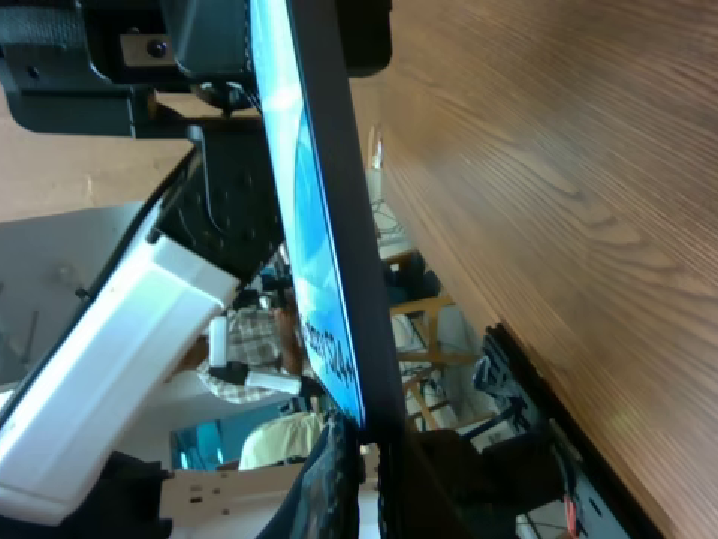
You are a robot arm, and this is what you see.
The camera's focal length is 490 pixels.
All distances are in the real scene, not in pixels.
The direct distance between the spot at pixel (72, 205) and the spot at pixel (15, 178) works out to 2.8 inches.
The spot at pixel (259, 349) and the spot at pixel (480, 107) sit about 65.9 inches from each other.
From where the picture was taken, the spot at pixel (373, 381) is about 3.3 inches away.
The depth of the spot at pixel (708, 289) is 11.1 inches.
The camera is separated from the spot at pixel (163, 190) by 10.5 inches.
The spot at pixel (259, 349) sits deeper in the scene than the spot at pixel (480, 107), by 59.5 inches.
